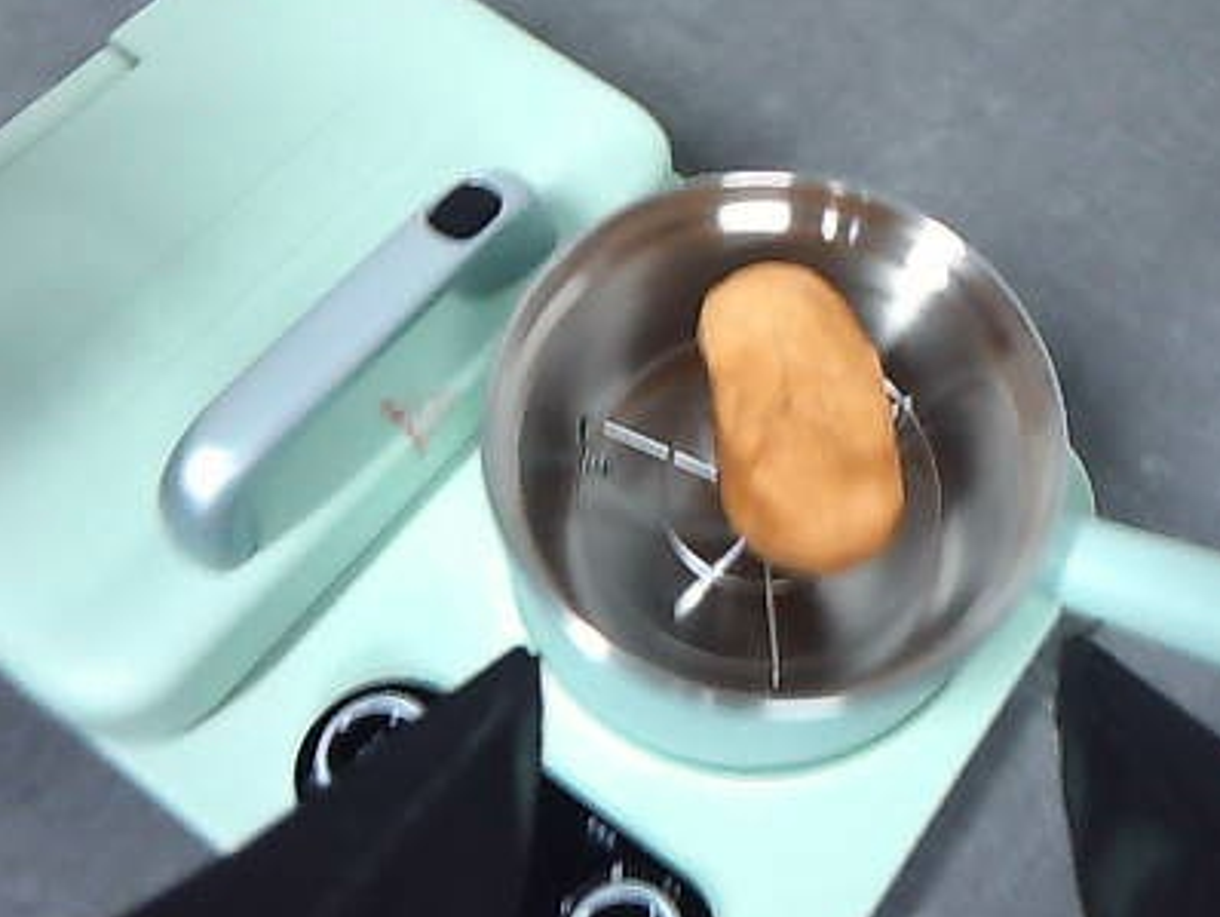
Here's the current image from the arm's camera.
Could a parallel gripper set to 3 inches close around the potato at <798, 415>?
yes
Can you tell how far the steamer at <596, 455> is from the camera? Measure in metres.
The depth of the steamer at <596, 455> is 0.406 metres.
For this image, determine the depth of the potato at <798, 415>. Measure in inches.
Along the camera's viewing axis, the potato at <798, 415> is 14.5 inches out.
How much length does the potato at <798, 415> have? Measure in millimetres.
Tip to tip, the potato at <798, 415> measures about 89 millimetres.
